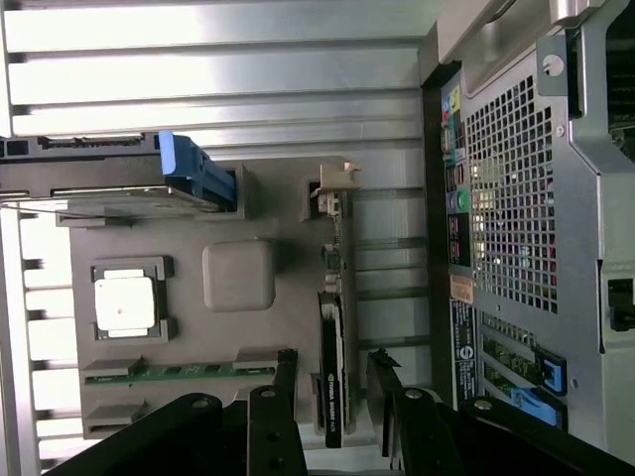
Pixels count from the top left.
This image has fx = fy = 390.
1. Tell me if the spot at pixel x=622, y=205 is nearer to the camera than 0.3 m.
yes
2. how much farther is the spot at pixel x=454, y=381 compared to the spot at pixel x=542, y=173
In m, please.
The front-to-back separation from the spot at pixel x=542, y=173 back to the spot at pixel x=454, y=381 is 0.119 m.
3. Could you check which is nearer to the camera, the spot at pixel x=259, y=164 or the gpu @ x=335, y=373?
Of the two, the spot at pixel x=259, y=164 and the gpu @ x=335, y=373, the one nearest the camera is the gpu @ x=335, y=373.
4. How far is the spot at pixel x=183, y=32 from me, looking through this camera? In m, please.
From the lens, the spot at pixel x=183, y=32 is about 0.303 m away.
5. what is distance of the spot at pixel x=612, y=235 to the camera
In m, please.
The spot at pixel x=612, y=235 has a depth from the camera of 0.144 m.
6. Quick one: depth of the spot at pixel x=214, y=383? In m, please.
Seen from the camera, the spot at pixel x=214, y=383 lies at a depth of 0.300 m.
